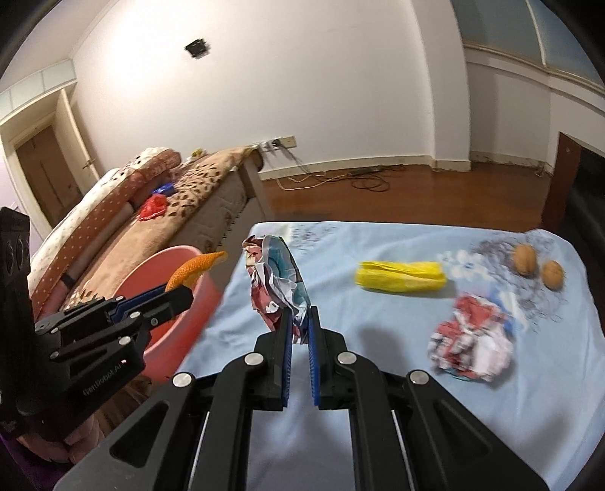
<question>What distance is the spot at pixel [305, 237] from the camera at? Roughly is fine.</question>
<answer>33cm</answer>
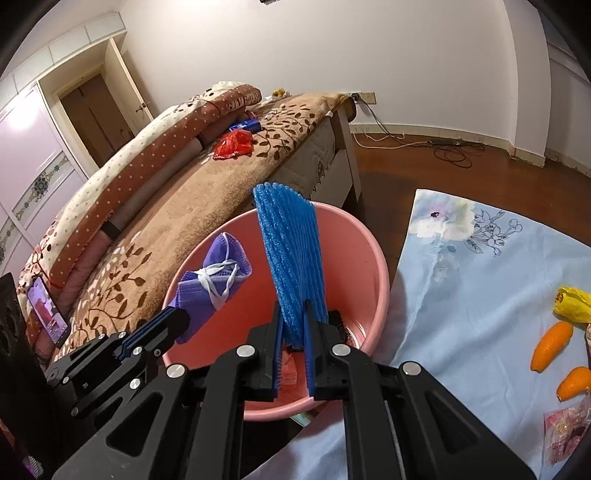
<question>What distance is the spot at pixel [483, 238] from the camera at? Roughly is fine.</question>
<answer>18cm</answer>
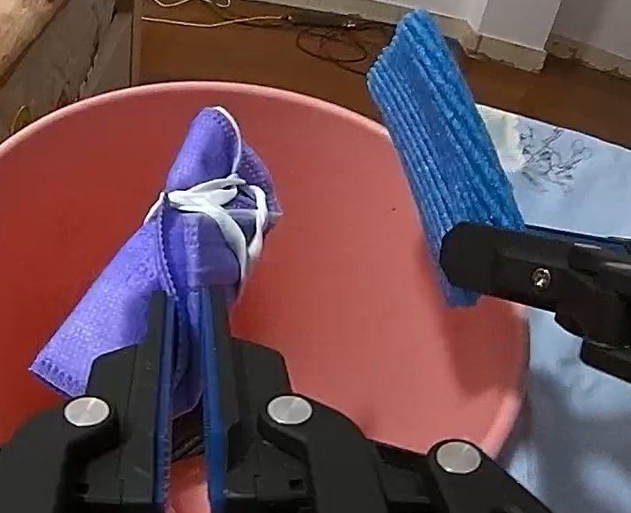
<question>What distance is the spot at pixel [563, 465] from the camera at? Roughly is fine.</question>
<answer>20cm</answer>
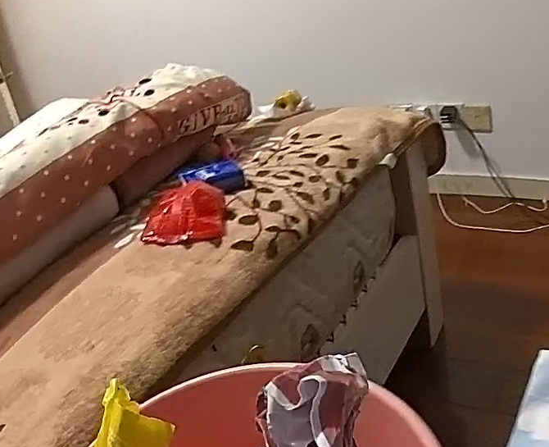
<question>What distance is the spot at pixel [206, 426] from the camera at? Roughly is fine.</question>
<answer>30cm</answer>
